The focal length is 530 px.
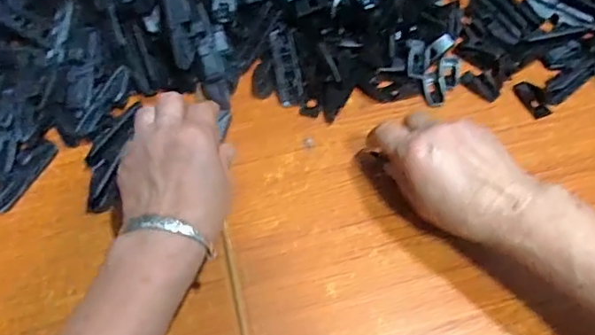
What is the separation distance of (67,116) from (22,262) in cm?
13.4

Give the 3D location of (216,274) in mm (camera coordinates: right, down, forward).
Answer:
(-63, 84, 419)

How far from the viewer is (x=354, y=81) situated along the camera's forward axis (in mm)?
510

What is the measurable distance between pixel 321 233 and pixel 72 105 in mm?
255

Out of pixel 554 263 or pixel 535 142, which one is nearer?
pixel 554 263

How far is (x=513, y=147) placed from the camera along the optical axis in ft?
1.575

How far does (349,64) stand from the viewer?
508 mm

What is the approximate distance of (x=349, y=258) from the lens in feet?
1.391

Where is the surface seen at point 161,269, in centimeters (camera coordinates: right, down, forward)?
(-8.5, 6.4, 33.3)

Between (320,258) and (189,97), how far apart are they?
20.8 cm

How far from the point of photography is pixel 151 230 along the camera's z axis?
0.346m

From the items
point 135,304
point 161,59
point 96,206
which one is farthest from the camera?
point 161,59

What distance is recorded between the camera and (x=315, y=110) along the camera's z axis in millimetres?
504

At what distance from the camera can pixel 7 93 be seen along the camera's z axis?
463mm

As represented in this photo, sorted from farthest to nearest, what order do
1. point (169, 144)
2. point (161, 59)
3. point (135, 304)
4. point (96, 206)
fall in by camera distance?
1. point (161, 59)
2. point (96, 206)
3. point (169, 144)
4. point (135, 304)

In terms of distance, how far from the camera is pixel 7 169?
45.9 cm

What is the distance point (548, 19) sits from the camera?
0.565 m

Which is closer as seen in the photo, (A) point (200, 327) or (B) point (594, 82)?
(A) point (200, 327)

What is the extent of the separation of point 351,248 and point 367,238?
0.015 m

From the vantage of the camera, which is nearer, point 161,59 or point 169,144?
point 169,144

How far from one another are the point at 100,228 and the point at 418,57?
1.074 feet

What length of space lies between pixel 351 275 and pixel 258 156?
13.5 centimetres

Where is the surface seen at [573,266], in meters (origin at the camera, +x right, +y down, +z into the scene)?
(0.167, 0.060, 0.319)
